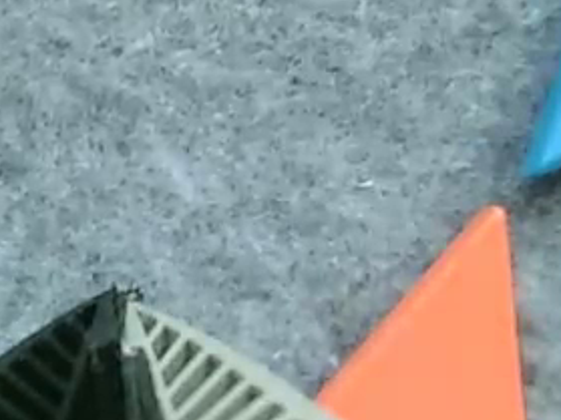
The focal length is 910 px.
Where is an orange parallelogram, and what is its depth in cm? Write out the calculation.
Location: (447, 378)
Endpoints: (402, 298), (526, 406)
Size in pixels = √((526 - 402)² + (406 - 298)²) = 164 px
True size ≈ 2.1 cm
Distance = focal length × true size / size in pixels = 910 × 2.1 / 164 = 11.7 cm
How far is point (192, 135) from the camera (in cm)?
13.3
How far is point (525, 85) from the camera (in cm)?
13.1
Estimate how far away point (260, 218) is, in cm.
13.2
